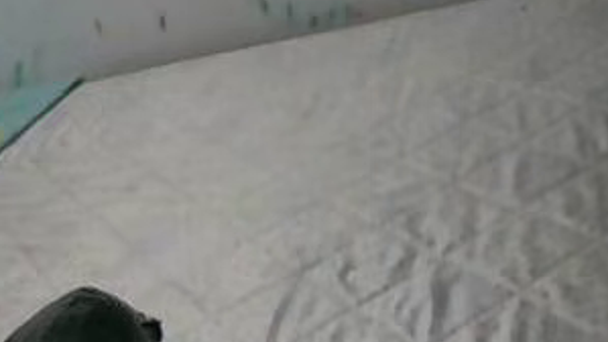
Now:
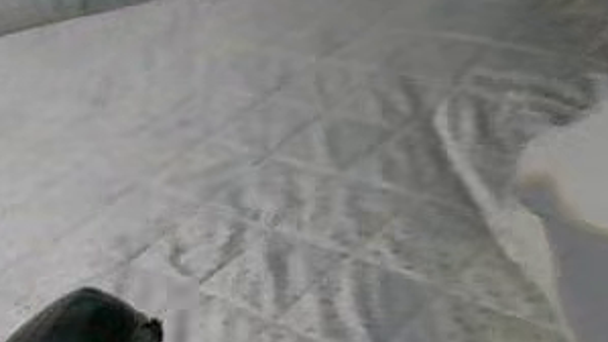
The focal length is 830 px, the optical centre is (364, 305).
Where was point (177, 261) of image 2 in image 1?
[346, 278]
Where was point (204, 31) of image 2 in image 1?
[417, 54]
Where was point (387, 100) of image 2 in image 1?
[587, 135]
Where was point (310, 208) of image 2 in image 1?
[484, 240]
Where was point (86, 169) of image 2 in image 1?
[282, 180]
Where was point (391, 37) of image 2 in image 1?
[604, 69]
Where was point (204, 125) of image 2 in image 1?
[398, 146]
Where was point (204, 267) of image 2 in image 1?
[369, 288]
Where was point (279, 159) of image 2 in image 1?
[464, 187]
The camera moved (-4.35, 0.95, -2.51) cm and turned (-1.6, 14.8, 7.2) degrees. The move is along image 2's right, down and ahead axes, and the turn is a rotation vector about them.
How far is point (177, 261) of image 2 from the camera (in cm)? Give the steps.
Same point in image 1: (346, 278)
Lens distortion: small
With the camera's turn undone = (346, 278) rotated by (1.6, -14.8, -7.2) degrees = (121, 270)
Disparity in x = 121 − 177 = -56 px
Pixels from centre = 121 − 364 = -243 px
Depth = (focal length × move right − pixels from centre × move ahead) ÷ disparity = (830 × (-4.35) − (-243) × (-2.51)) ÷ (-56) = (-3610.5 − 609.93) ÷ (-56) = -4220.43 ÷ (-56) = 75.4 cm
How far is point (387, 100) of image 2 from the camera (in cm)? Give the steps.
Same point in image 1: (587, 135)
Lens distortion: small
With the camera's turn undone = (587, 135) rotated by (1.6, -14.8, -7.2) degrees = (345, 104)
Disparity in x = 345 − 387 = -42 px
Pixels from centre = 345 − 364 = -19 px
Depth = (focal length × move right − pixels from centre × move ahead) ÷ disparity = (830 × (-4.35) − (-19) × (-2.51)) ÷ (-42) = (-3610.5 − 47.69) ÷ (-42) = -3658.19 ÷ (-42) = 87.1 cm
